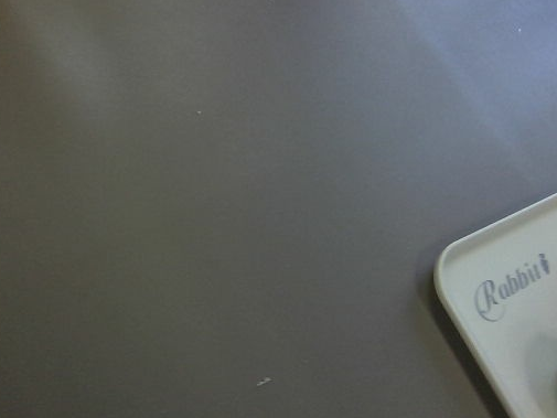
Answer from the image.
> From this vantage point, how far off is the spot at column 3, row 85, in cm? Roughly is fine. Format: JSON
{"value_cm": 34}
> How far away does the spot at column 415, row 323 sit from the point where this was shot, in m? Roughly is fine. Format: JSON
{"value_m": 0.36}
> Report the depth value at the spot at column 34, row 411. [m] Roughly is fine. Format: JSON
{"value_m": 0.27}
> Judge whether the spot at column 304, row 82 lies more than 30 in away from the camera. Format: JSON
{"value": false}
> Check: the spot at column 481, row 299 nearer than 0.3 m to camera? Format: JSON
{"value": false}
